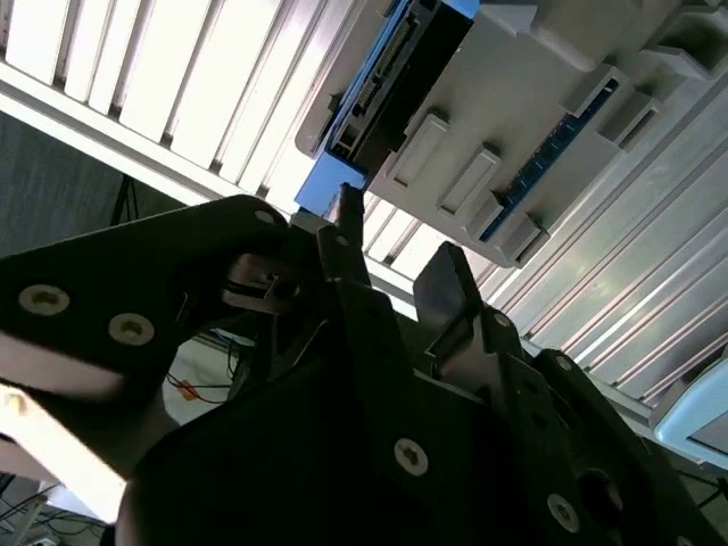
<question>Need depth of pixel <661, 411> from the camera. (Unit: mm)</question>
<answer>Around 436mm.</answer>
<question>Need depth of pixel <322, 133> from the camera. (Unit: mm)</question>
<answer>Around 309mm.</answer>
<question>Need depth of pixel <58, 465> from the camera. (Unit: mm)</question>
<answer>Around 64mm.</answer>
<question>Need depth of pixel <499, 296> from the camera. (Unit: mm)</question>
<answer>Around 399mm.</answer>
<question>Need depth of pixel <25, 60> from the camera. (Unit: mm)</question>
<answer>Around 306mm.</answer>
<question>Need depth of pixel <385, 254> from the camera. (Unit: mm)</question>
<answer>Around 381mm.</answer>
